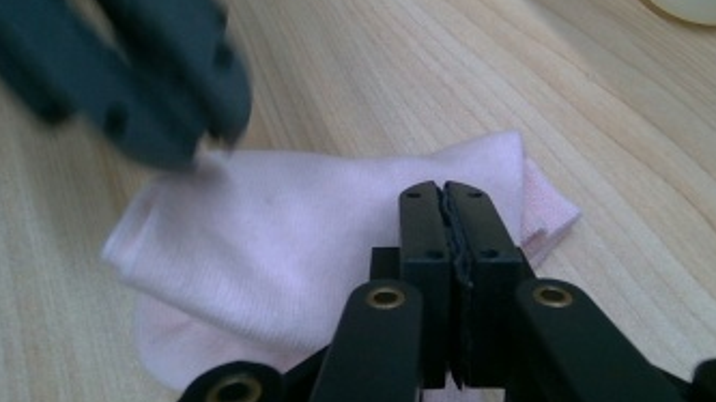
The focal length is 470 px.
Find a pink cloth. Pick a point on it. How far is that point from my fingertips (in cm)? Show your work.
Where the fingertips would meet: at (436, 216), depth ≈ 11.2 cm
Pink cloth: at (244, 239), depth ≈ 9.2 cm
Ahead = object depth - fingertip depth = 9.2 - 11.2 = -2.0 cm
Right of the fingertips ≈ -3.9 cm
Down from the fingertips ≈ 0.3 cm
Straight-line distance = sqrt(ahead^2 + right^2 + down^2) = sqrt((-2.0)^2 + (-3.9)^2 + 0.3^2) = 4.4 cm
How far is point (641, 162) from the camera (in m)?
0.144
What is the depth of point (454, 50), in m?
0.163
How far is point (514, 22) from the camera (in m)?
0.171
